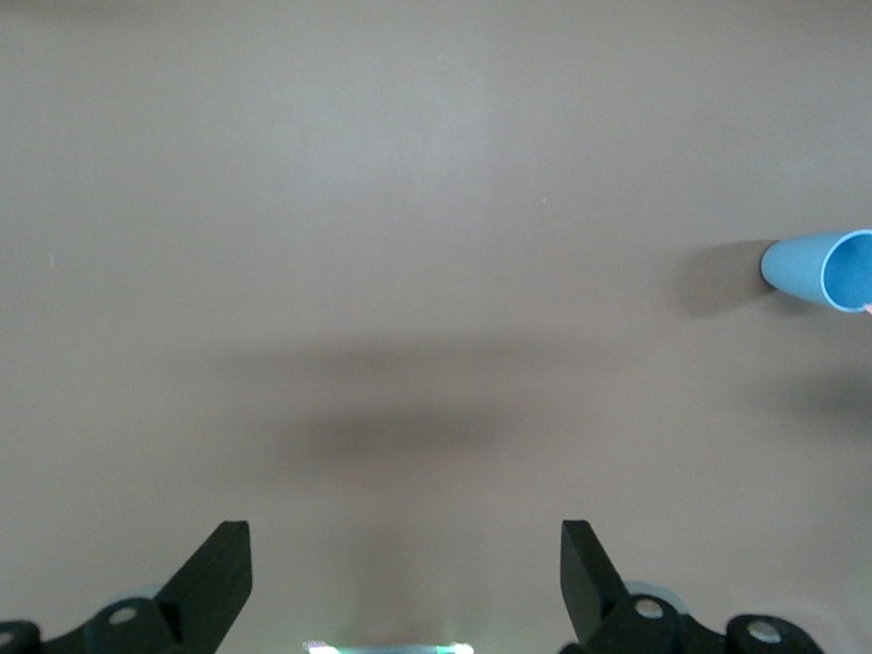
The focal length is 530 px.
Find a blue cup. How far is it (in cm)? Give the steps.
Position in the image: (823, 269)
Edges: (815, 235), (815, 303)
Size in the image = 303 − 235 = 68 px
True size ≈ 6.8 cm
Distance = focal length × true size ÷ size in the image = 530 × 6.8 ÷ 68 = 53.0 cm
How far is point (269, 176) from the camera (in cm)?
50.9
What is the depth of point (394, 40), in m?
0.490
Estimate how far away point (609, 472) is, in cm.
61.5
